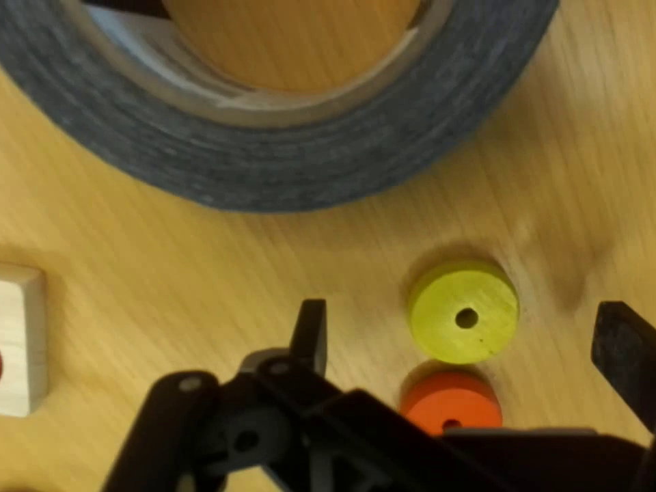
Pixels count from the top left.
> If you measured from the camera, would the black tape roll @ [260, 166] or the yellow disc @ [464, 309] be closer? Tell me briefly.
The black tape roll, I think.
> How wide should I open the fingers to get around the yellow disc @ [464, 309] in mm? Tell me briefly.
About 36mm.
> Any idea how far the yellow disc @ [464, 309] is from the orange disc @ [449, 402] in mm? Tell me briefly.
Best guess: 35mm.
